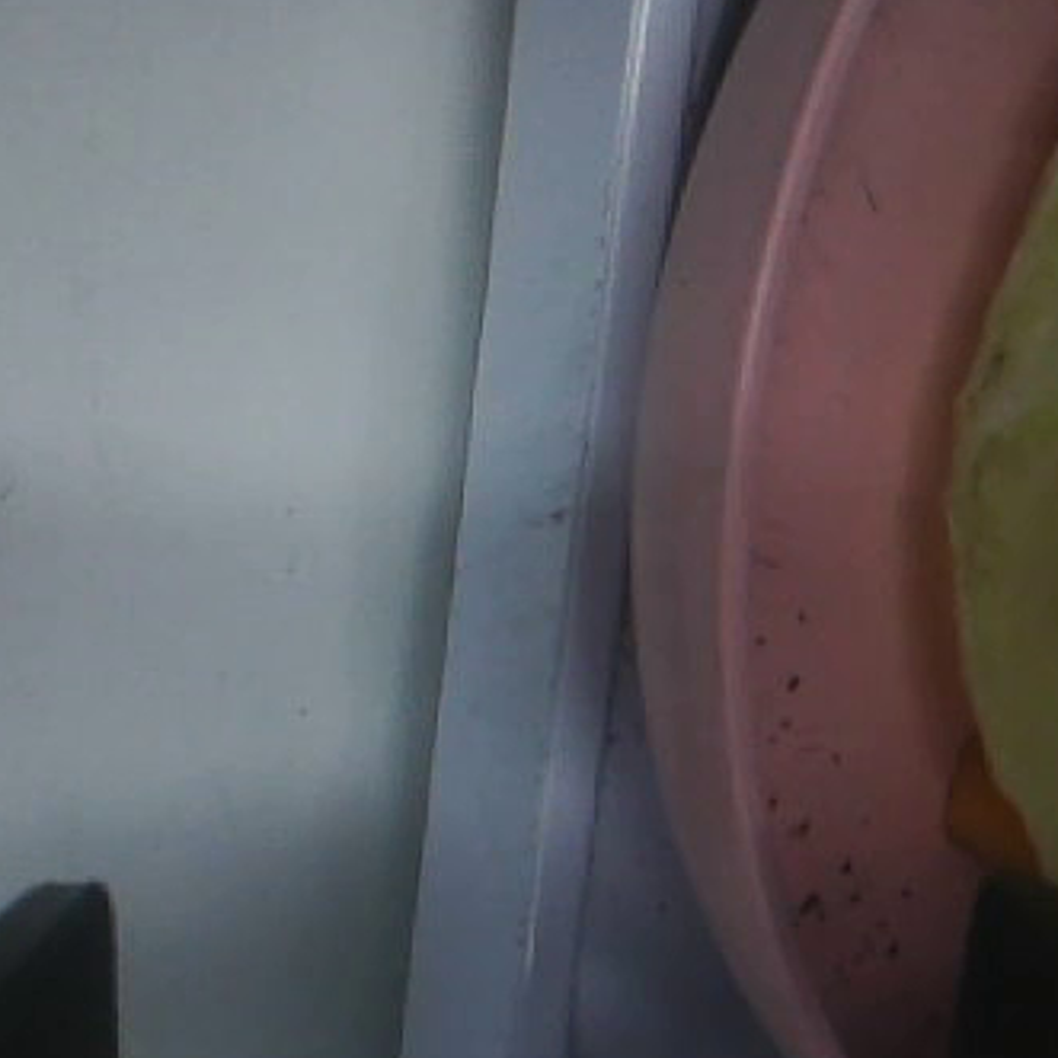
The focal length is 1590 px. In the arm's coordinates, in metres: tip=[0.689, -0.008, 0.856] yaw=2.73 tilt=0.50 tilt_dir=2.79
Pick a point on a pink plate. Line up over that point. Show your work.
Pink plate: pixel (922, 36)
Where the gripper would land: (134, 584)
Gap right in the picture ≈ 0.079 m
Gap up in the picture ≈ 0.069 m
Picture right, in the arm's axes = (cos(yaw), sin(yaw)) = (cos(2.73), sin(2.73)) = (-0.916, 0.400)
Picture up, in the arm's axes = (-sin(yaw), cos(yaw)) = (-0.400, -0.916)
Move = gap right × picture right + gap up × picture up = 0.079 × (-0.916, 0.400) + 0.069 × (-0.400, -0.916) = (-0.100, -0.032) m
New position = tip + move = (0.689, -0.008) + (-0.100, -0.032) = (0.589, -0.040) m
Length of the move = √((-0.100)² + (-0.032)²) = 0.105 m
Already lined up (within 0.02 m)? 0.105 ≥ 0.02, so no
